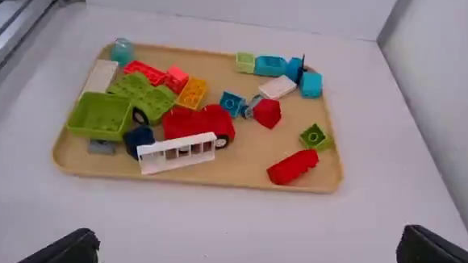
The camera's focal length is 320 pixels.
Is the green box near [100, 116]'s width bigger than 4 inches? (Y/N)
N
